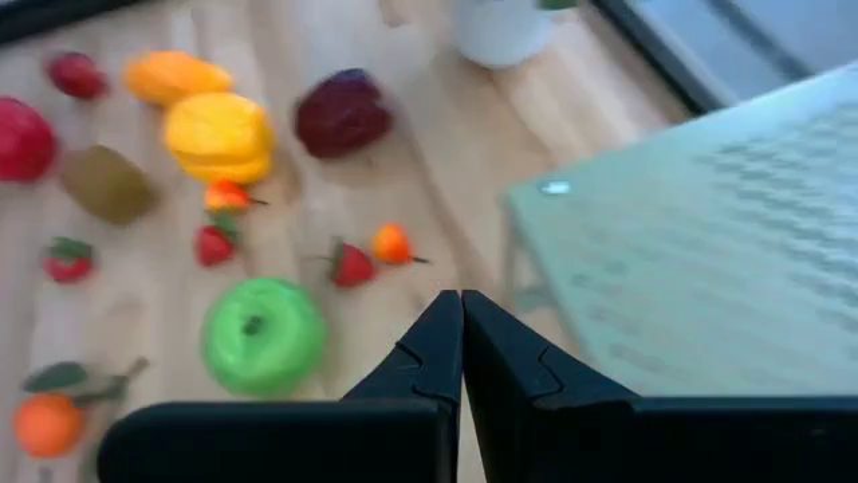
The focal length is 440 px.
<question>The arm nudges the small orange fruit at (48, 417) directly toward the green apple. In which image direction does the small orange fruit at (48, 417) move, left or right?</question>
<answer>Right.</answer>
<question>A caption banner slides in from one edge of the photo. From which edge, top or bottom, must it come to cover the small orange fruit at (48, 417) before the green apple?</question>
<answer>Bottom.</answer>
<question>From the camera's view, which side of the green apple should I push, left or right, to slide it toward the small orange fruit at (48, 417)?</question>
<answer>Right.</answer>
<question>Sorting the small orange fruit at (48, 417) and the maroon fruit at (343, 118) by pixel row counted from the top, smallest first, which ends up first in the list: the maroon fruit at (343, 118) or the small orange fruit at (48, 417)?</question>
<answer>The maroon fruit.</answer>
